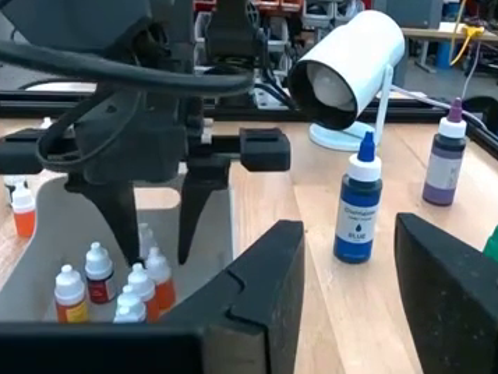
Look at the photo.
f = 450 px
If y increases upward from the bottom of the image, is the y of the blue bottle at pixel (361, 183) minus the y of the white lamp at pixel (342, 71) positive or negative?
negative
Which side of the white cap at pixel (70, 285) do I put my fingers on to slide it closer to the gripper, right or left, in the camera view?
left
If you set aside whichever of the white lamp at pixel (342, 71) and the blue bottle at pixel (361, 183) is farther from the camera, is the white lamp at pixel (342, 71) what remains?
no
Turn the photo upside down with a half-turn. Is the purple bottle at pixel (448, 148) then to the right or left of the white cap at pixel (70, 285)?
left
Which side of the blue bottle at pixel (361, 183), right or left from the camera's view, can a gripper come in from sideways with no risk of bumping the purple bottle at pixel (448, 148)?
left
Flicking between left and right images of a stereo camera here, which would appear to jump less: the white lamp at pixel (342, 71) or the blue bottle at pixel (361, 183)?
the white lamp
